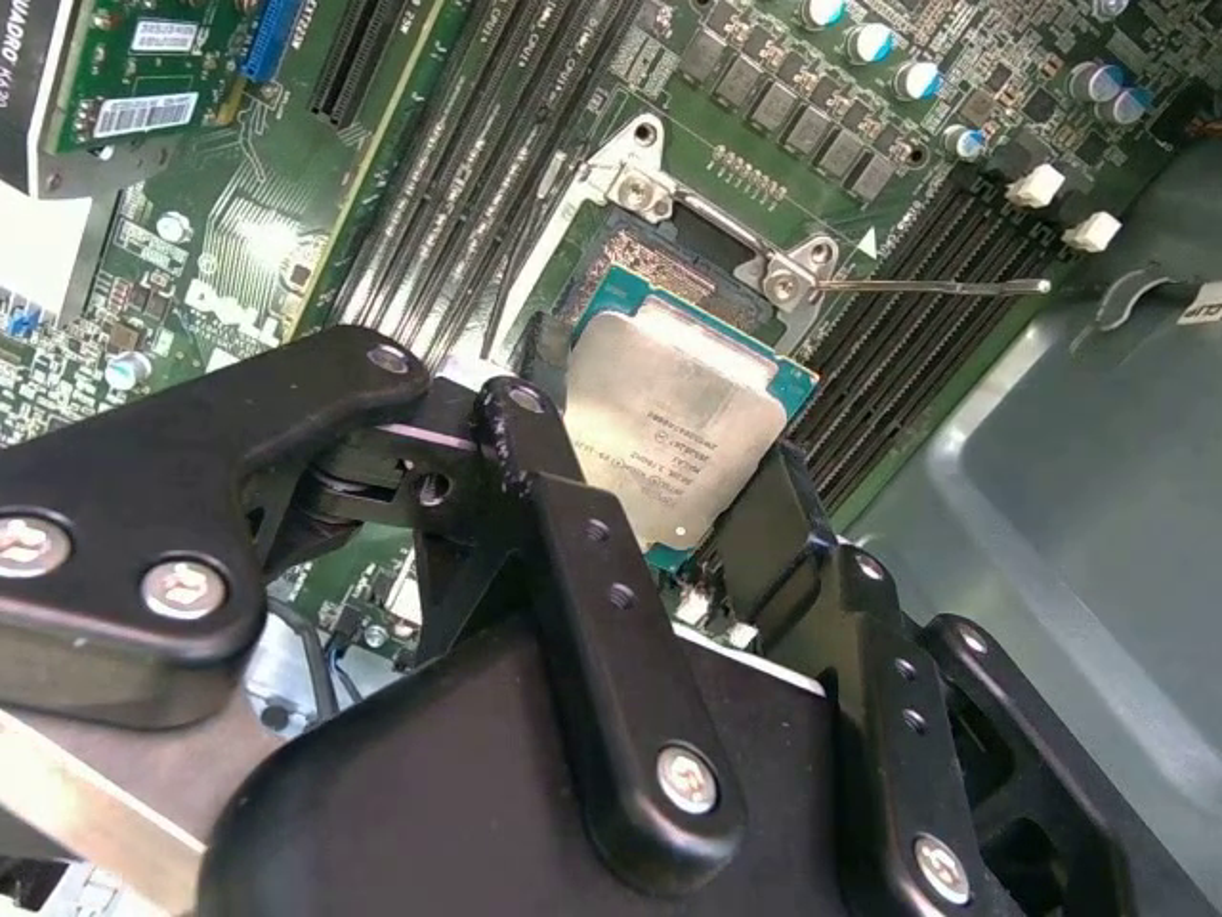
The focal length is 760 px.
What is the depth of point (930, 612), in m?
0.198
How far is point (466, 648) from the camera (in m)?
0.073
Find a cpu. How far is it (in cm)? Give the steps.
Pixel: (676, 430)
Edge pixels: (567, 365), (748, 479)
Span in the image = sqrt((748 - 567)**2 + (479 - 365)**2) = 214 px
Physical span ~ 4.2 cm
Depth = focal length * physical span / span in the image = 760 * 4.2 / 214 = 14.9 cm
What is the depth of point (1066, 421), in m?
0.194
